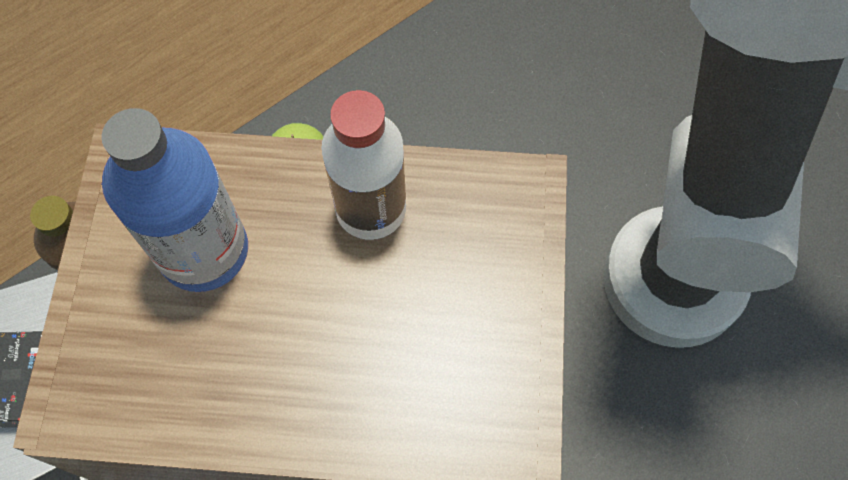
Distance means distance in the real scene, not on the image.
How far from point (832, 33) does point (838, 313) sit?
48.3cm

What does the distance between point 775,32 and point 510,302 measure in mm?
246

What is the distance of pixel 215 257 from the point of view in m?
0.55

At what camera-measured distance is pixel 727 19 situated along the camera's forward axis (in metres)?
0.40

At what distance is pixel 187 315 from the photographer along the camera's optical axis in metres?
0.58

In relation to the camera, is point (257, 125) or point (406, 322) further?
point (257, 125)

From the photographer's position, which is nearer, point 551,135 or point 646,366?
point 646,366

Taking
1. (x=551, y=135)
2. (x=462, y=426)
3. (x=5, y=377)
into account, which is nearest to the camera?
(x=462, y=426)

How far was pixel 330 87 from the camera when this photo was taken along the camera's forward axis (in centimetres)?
90.3

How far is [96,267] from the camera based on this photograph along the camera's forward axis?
0.59 meters

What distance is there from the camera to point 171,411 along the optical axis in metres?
0.55

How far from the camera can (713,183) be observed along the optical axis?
0.58 meters

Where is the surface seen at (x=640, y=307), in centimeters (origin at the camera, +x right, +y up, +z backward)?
(18.9, -5.9, -77.2)

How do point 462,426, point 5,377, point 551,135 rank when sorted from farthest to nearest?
point 551,135
point 5,377
point 462,426

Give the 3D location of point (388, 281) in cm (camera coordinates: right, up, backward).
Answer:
(-2.4, -2.8, -58.5)

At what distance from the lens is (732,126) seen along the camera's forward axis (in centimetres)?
51.0

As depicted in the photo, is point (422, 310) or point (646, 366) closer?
point (422, 310)

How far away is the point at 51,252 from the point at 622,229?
49.2 centimetres

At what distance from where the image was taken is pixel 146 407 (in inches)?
21.78

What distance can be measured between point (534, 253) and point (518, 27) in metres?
0.41

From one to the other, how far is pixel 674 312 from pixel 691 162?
8.57 inches

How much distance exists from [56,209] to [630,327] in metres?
0.50

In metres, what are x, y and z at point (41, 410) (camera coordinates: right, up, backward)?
(-0.239, -0.107, -0.552)
